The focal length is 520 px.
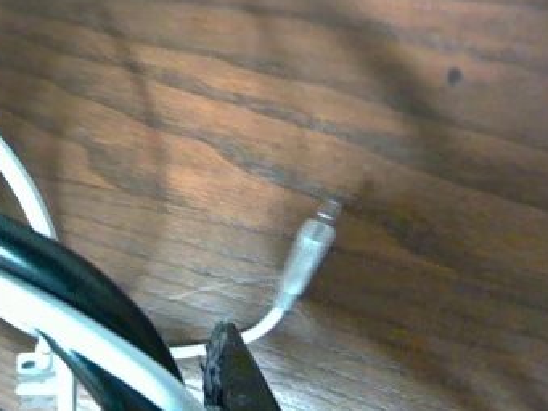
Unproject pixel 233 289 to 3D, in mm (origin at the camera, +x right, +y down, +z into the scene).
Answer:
(-12, 23, 146)

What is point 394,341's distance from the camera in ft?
0.45

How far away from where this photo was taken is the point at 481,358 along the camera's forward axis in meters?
0.13

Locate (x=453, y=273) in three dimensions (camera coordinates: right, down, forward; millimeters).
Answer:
(43, 16, 137)

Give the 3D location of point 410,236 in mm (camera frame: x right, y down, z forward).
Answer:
(33, 8, 140)

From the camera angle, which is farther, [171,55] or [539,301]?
[171,55]

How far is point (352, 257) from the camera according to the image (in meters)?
0.14

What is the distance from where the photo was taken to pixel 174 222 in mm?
151

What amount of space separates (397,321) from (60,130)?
116mm

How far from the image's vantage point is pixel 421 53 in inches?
5.72

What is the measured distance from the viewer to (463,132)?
0.14 m

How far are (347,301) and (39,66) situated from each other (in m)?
0.12

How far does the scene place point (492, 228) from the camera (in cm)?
13.7

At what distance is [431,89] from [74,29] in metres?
0.11

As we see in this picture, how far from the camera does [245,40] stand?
15.4 centimetres

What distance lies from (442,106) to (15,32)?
141mm

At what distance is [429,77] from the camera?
0.14 m

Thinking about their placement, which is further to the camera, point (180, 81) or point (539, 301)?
point (180, 81)

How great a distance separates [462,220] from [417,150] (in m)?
0.02

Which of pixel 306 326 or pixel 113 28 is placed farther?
pixel 113 28

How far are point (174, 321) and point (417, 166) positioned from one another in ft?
0.26
